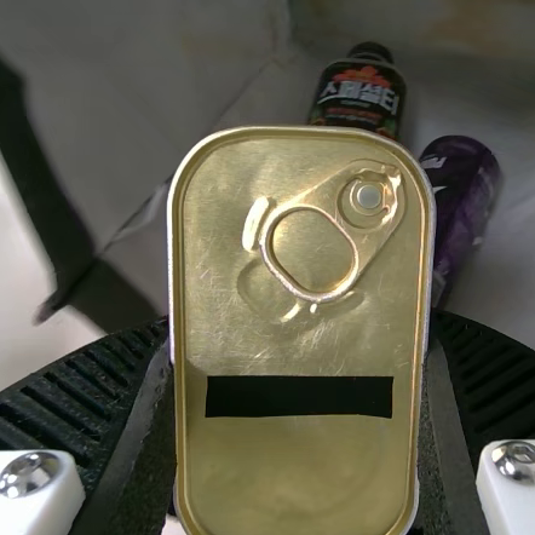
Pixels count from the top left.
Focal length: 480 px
- longest extent of the black strip located at (301, 397) (cm): 3.9
- the black strip located at (301, 397) vs the dark bottle located at (361, 98) closest: black strip
